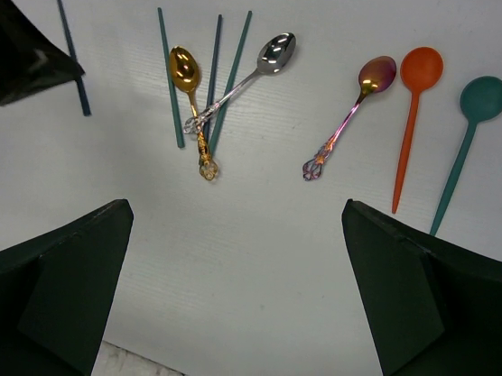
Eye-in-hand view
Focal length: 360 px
> If the arm picks up objects in order from the left of the image to the right, which does it grab first, the gold spoon at (184, 68) or the iridescent purple spoon at (376, 76)?
The gold spoon
> Fill the blank with left or right so the sentence is correct for the camera view: 'The gripper is not to the ___ of the teal spoon at (485, 96).'
Right
> If this shot were printed on clear film and looked at from the front, would the silver spoon at (276, 51) appear on the right or left of the teal spoon at (485, 96)?
Left
> If the silver spoon at (276, 51) got shoved toward the orange spoon at (422, 65), would it move to the right from the camera's view?
Yes
> Which side of the orange spoon at (422, 65) is its near side to the gripper, right or left, as the camera sees it?
Left
> If a robot misplaced the iridescent purple spoon at (376, 76) onto the gold spoon at (184, 68)'s location, which direction in the image fixes it, right or left?
Right
